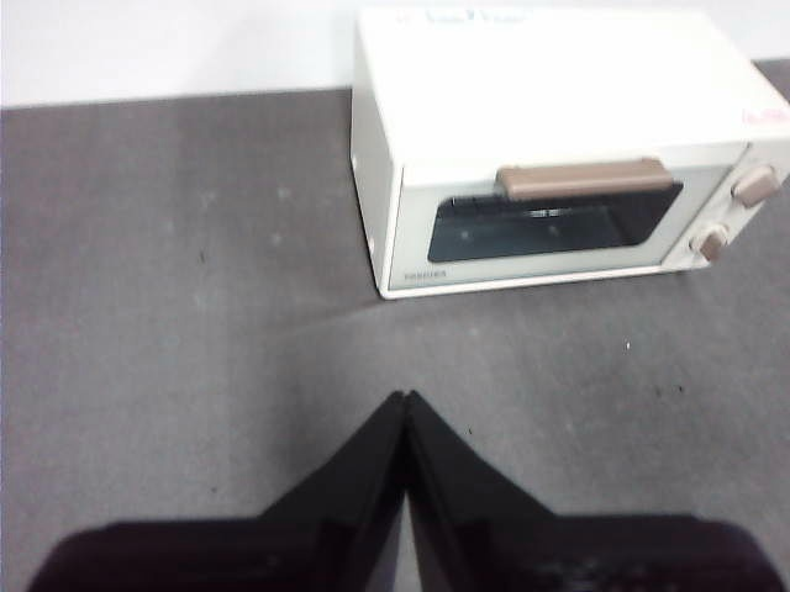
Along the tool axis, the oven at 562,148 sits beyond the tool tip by 33.6 cm.
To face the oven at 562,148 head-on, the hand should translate 11.9 cm right and 2.7 cm up.
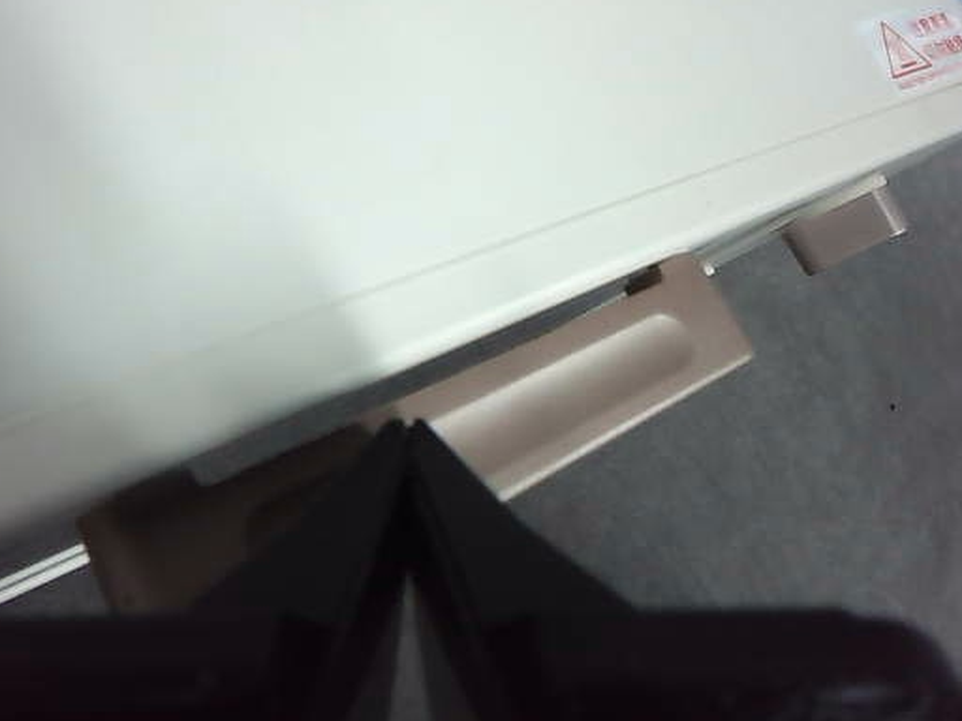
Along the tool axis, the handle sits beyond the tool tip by 4.6 cm.
